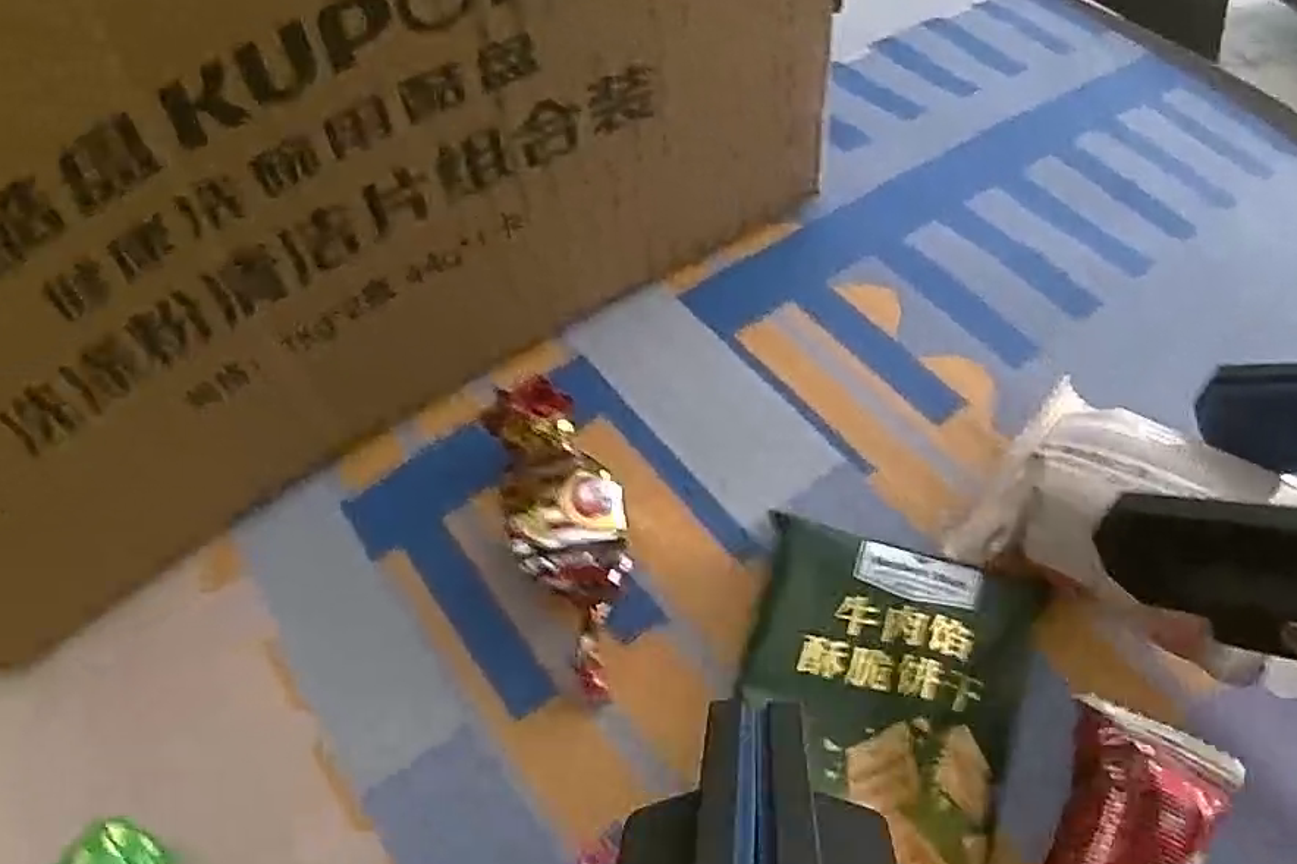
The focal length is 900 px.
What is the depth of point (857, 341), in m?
0.193
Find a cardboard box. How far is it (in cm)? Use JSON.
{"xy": [376, 0], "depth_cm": 11.1}
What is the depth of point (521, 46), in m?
0.133
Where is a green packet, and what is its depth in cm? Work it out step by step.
Pixel: (905, 656)
Opposite edges: (740, 678), (1009, 736)
Span in pixels = sqrt((1009 - 740)^2 + (736 - 678)^2) = 275 px
Real span: about 4.4 cm
Distance = focal length * real span / span in pixels = 900 * 4.4 / 275 = 14.4 cm
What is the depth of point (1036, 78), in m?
0.249
